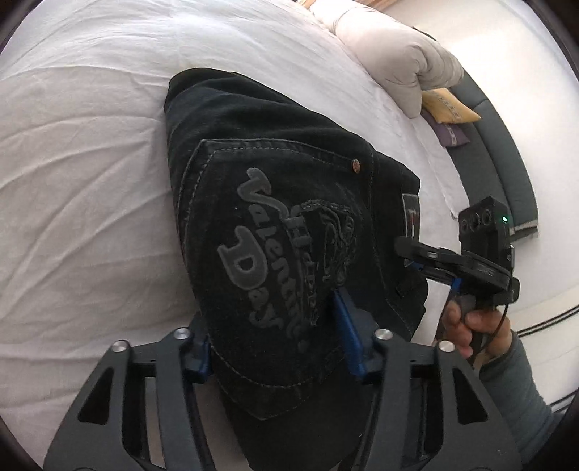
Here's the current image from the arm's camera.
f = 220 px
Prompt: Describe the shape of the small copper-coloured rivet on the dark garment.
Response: small and round

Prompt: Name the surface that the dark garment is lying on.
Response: a white sheet

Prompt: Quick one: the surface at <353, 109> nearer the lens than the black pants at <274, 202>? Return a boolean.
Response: False

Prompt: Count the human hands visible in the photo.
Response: There is one human hand visible.

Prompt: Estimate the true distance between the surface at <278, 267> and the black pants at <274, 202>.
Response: Looks like 0.028 m.

